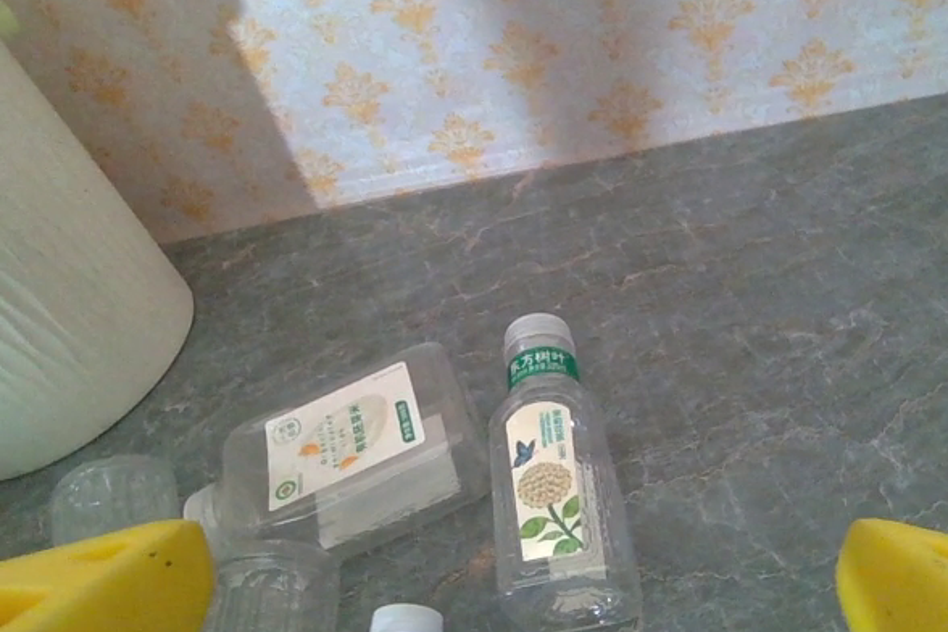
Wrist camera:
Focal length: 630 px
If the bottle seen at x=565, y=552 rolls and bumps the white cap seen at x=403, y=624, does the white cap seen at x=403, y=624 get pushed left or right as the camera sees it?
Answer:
left
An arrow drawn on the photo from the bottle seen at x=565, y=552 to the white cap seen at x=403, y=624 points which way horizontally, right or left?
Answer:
left
